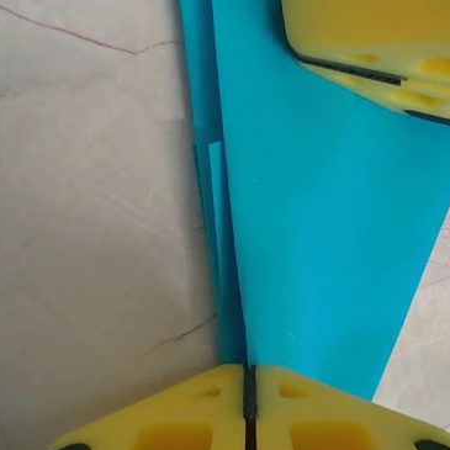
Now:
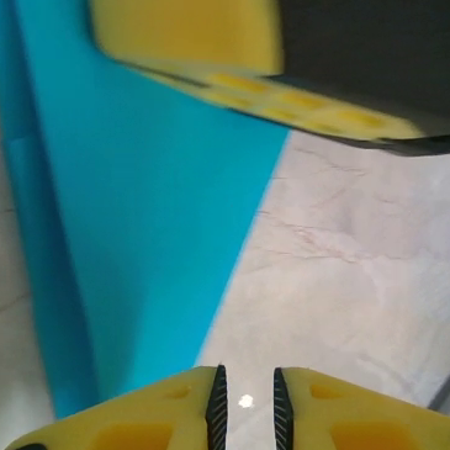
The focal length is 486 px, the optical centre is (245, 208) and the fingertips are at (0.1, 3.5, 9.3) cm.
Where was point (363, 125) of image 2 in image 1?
out of view
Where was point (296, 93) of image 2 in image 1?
out of view
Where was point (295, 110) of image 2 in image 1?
out of view
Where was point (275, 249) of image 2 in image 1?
[447, 263]
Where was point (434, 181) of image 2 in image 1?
out of view
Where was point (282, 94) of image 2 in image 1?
out of view
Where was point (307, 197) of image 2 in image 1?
out of view
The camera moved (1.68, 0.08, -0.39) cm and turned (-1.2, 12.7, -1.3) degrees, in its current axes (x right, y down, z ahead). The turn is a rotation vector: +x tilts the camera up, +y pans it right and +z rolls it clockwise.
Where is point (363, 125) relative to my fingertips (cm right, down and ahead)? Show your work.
Match in image 1: out of view, so can't triangulate
Estimated depth ≈ 9.4 cm
Right of the camera = (x − centre x) × depth ÷ focal length = (363 − 245) × 9.4 ÷ 486 = 2.3 cm
Down from the camera = (y − centre y) × depth ÷ focal length = (125 − 208) × 9.4 ÷ 486 = -1.6 cm
From the fingertips = (right, down, depth) − fingertips = (2.3, -1.6, 9.4) − (0.1, 3.5, 9.3) = (2.2, -5.1, 0.1) cm
Is that point where the fingertips would close? no
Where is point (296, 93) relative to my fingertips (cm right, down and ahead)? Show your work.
Match in image 1: out of view, so can't triangulate
Estimated depth ≈ 8.0 cm
Right of the camera = (x − centre x) × depth ÷ focal length = (296 − 245) × 8.0 ÷ 486 = 0.8 cm
Down from the camera = (y − centre y) × depth ÷ focal length = (93 − 208) × 8.0 ÷ 486 = -1.9 cm
From the fingertips = (right, down, depth) − fingertips = (0.8, -1.9, 8.0) − (0.1, 3.5, 9.3) = (0.7, -5.4, -1.3) cm
Is that point where the fingertips would close? no
